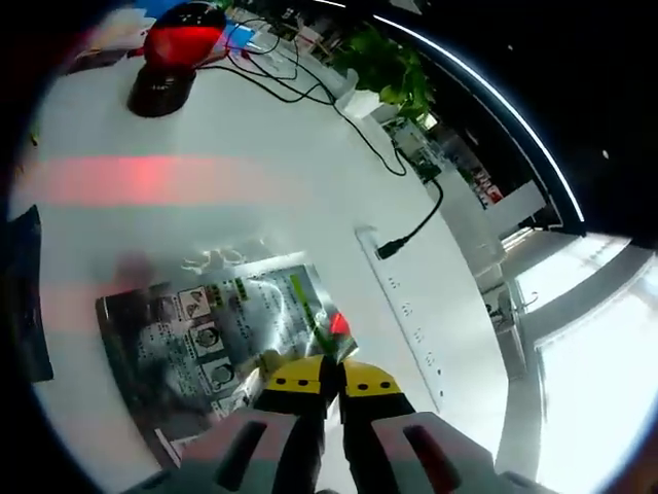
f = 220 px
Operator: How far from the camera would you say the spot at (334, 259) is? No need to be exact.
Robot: 23 centimetres
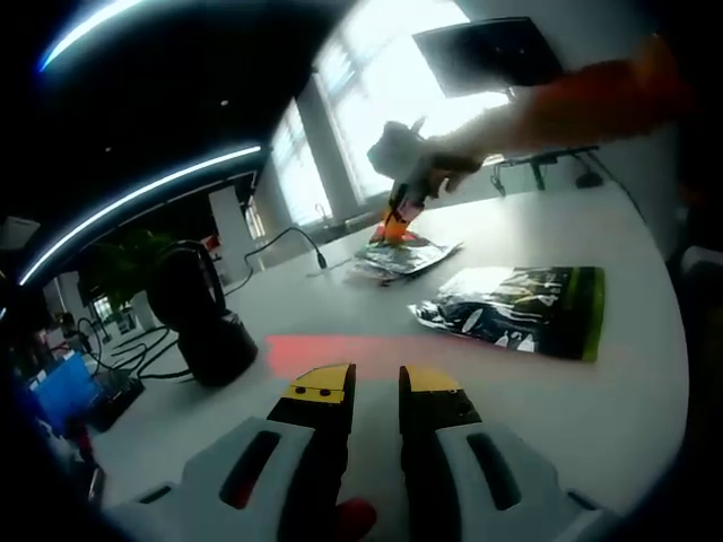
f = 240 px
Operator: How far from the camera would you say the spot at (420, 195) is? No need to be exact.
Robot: 33 centimetres
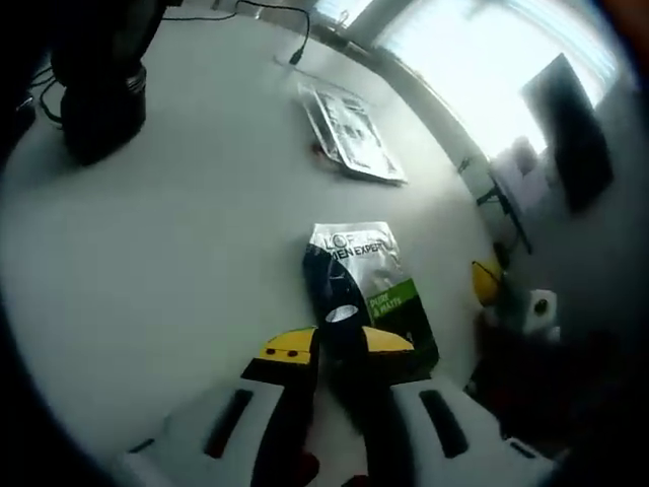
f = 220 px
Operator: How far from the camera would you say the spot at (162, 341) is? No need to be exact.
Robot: 7 centimetres
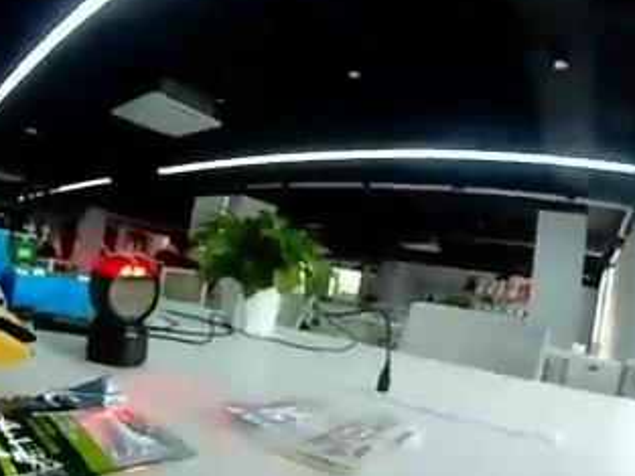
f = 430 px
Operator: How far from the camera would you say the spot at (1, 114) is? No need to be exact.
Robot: 439 centimetres
